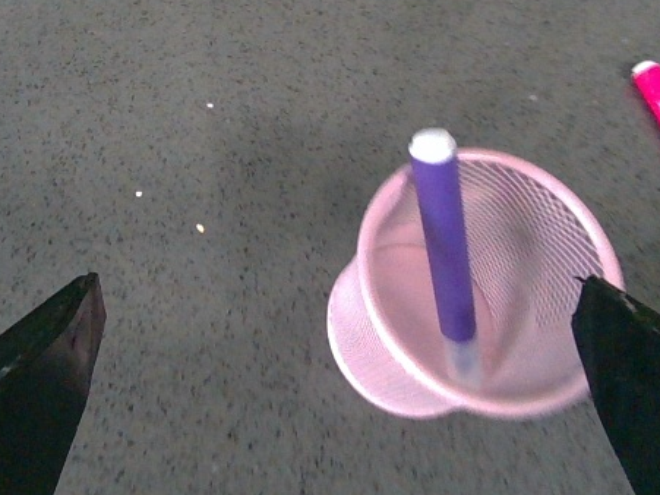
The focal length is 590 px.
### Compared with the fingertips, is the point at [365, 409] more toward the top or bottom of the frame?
Bottom.

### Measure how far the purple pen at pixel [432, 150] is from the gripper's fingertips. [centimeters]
About 9.8 cm.

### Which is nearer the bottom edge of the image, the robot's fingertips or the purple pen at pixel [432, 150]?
The robot's fingertips.

